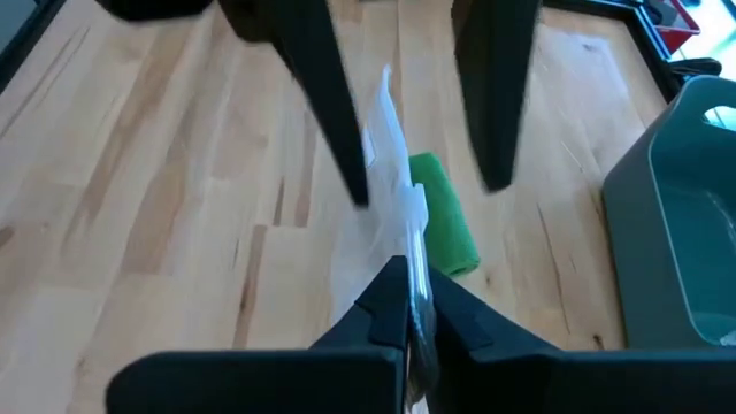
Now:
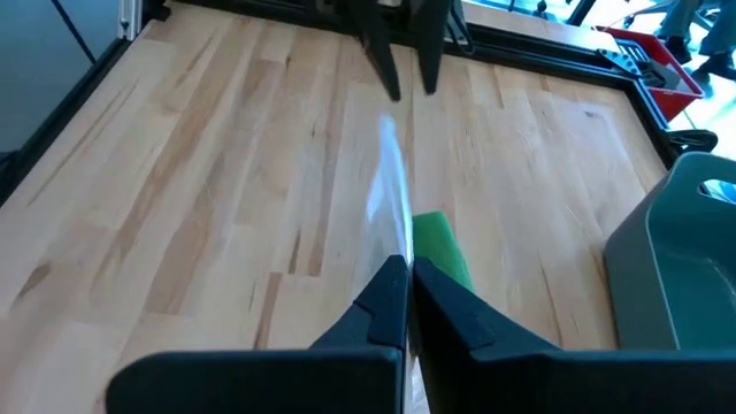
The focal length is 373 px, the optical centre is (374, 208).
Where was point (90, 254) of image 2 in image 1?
[56, 215]
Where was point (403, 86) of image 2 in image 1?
[386, 22]
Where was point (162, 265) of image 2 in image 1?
[137, 222]
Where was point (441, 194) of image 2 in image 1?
[431, 136]
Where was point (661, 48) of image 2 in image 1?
out of view
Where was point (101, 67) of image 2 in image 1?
[48, 7]
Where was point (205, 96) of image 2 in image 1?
[169, 39]
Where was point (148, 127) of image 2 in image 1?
[108, 75]
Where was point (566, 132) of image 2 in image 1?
[563, 67]
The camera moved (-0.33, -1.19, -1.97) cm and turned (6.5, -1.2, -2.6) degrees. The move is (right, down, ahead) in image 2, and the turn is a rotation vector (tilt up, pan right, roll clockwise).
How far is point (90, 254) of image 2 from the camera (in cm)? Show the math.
Same point in image 1: (56, 215)
Lens distortion: small
Corrected for the turn = (56, 215) rotated by (-6.5, 1.2, 2.6) degrees = (66, 243)
Parallax in x = 66 - 90 = -24 px
Pixels from centre = 66 - 374 = -308 px
Depth = (focal length * move right - pixels from centre * move ahead) / parallax = (373 * (-0.33) - (-308) * (-1.97)) / (-24) = (-123.09 - 606.76) / (-24) = -729.85 / (-24) = 30.4 cm
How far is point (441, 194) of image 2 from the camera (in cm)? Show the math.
Same point in image 1: (431, 136)
Lens distortion: small
Corrected for the turn = (431, 136) rotated by (-6.5, 1.2, 2.6) degrees = (440, 182)
Parallax in y = 182 - 194 = -12 px
Pixels from centre = 182 - 208 = -26 px
Depth = (focal length * move down - pixels from centre * move ahead) / parallax = (373 * (-1.19) - (-26) * (-1.97)) / (-12) = (-443.87 - 51.22) / (-12) = -495.09 / (-12) = 41.3 cm
